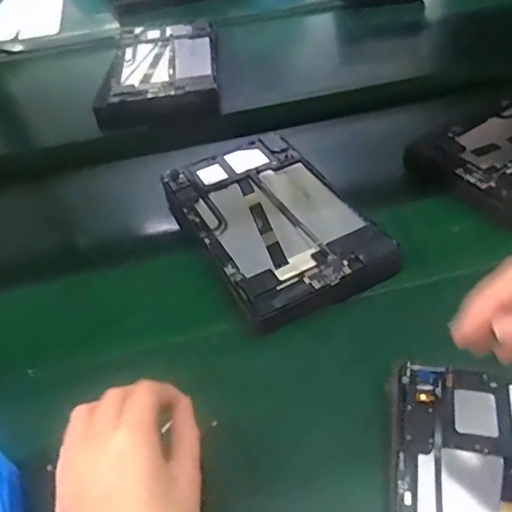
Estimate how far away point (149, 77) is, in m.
0.776
